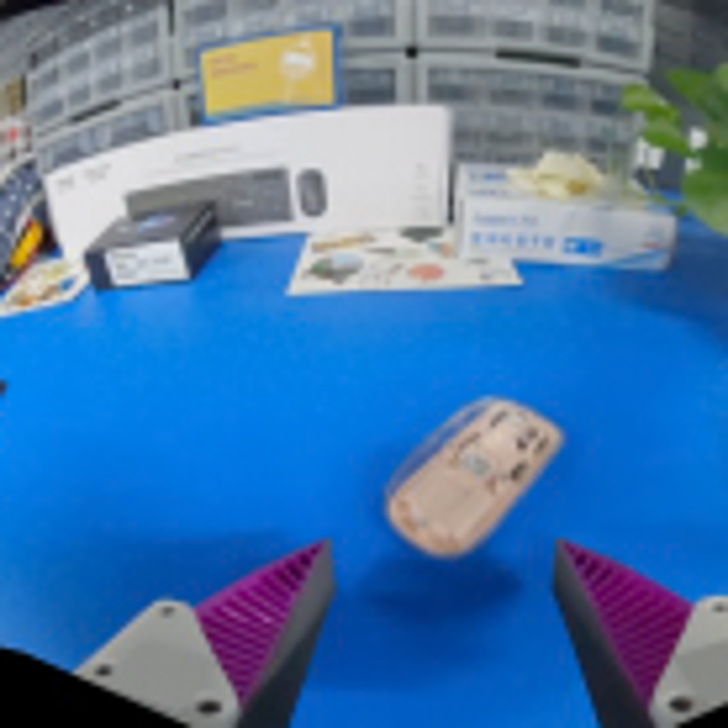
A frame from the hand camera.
What depth would a depth sensor at the camera report for the surface at [387, 166]? Measure in centimeters.
Answer: 45.6 centimetres
depth of the surface at [683, 651]
Measure in centimeters.
Answer: 6.6 centimetres
What's the distance from my viewpoint to the surface at [276, 44]? Measure in centimeters.
Answer: 37.8 centimetres
I need to know: is the surface at [677, 509] over 40 centimetres from the camera? Answer yes or no.
Answer: no
